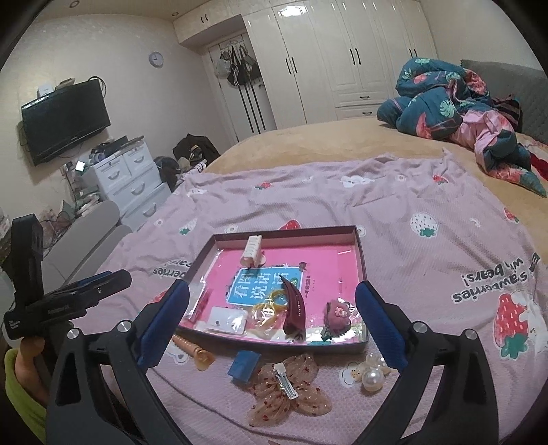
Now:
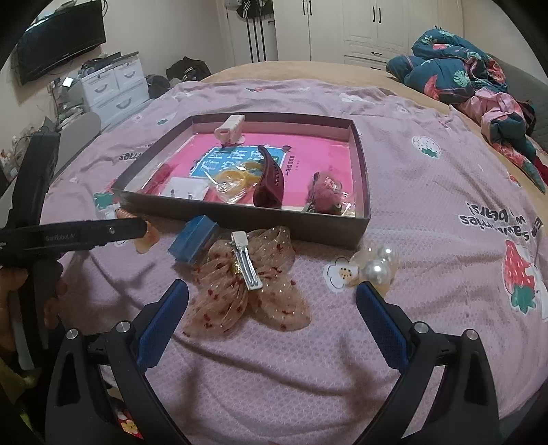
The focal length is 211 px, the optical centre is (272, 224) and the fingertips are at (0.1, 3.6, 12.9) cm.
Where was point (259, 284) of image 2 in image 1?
[296, 395]
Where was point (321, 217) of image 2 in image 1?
[334, 345]
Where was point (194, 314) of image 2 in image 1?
[256, 414]
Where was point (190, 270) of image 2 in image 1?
[247, 386]
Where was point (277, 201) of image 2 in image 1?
[302, 330]
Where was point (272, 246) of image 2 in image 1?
[302, 370]
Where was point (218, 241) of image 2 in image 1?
[263, 367]
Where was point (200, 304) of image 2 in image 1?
[259, 409]
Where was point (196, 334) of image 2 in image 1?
[258, 425]
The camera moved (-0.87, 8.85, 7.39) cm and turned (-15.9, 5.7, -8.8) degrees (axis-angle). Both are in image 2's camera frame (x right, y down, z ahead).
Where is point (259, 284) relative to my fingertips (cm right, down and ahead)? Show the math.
Same point in image 1: (296, 395)
Lens distortion: too large to triangulate
Depth ≈ 13.8 cm
Right of the camera = (x - centre x) × depth / focal length = (259 - 272) × 13.8 / 211 = -0.9 cm
Down from the camera = (y - centre y) × depth / focal length = (284 - 224) × 13.8 / 211 = 3.9 cm
Offset = (right, down, depth) - fingertips = (-0.9, 3.9, 13.8) - (0.1, 3.6, 12.9) = (-1.0, 0.3, 0.9) cm
Between the fingers? maybe
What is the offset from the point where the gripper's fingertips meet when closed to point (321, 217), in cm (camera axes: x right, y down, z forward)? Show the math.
Same point in image 1: (334, 345)
Lens distortion: too large to triangulate
Depth ≈ 16.3 cm
Right of the camera = (x - centre x) × depth / focal length = (321 - 272) × 16.3 / 211 = 3.8 cm
Down from the camera = (y - centre y) × depth / focal length = (217 - 224) × 16.3 / 211 = -0.5 cm
Offset = (right, down, depth) - fingertips = (3.8, -0.5, 16.3) - (0.1, 3.6, 12.9) = (3.7, -4.1, 3.4) cm
Between the fingers? no
